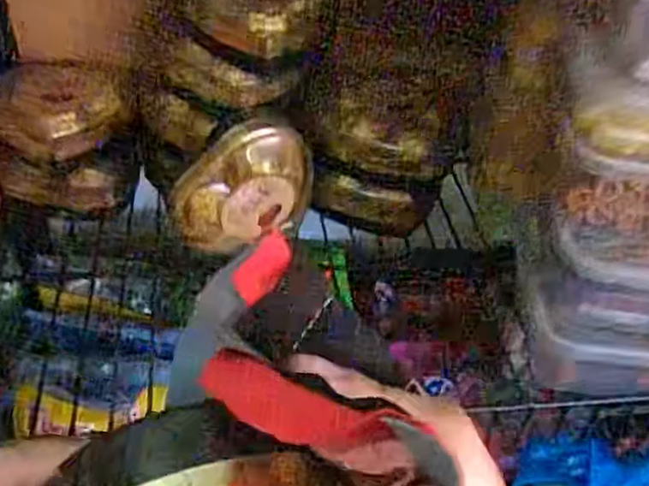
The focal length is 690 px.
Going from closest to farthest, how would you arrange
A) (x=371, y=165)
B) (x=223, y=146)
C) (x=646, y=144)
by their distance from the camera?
(x=646, y=144), (x=223, y=146), (x=371, y=165)

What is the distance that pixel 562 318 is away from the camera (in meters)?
0.36

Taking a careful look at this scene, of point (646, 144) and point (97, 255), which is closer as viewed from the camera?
point (646, 144)

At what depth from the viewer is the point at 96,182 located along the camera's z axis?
1.474 feet

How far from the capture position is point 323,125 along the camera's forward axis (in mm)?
462

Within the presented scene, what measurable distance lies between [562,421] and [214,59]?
0.34 metres

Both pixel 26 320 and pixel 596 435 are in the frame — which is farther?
pixel 596 435

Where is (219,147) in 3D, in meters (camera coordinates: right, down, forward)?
(-0.063, -0.058, 0.415)

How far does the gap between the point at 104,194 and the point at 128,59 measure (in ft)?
0.29

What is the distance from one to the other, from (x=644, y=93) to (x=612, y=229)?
72 millimetres

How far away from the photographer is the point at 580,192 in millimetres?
328

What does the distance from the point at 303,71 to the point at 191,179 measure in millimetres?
104

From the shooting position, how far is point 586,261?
343mm

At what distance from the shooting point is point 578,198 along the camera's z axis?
33.0 cm

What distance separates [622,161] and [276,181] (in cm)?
20.2

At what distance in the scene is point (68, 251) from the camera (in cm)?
44.3

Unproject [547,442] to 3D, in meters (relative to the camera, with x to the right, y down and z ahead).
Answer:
(0.162, 0.145, 0.499)

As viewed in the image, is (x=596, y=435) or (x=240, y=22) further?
(x=596, y=435)

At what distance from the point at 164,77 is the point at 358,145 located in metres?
0.13

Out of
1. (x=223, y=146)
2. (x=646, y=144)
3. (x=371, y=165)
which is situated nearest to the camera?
(x=646, y=144)

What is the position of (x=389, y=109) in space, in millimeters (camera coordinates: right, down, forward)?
(43, -88, 455)

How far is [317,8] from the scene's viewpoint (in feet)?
1.42

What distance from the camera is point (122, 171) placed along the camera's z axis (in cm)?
45.6
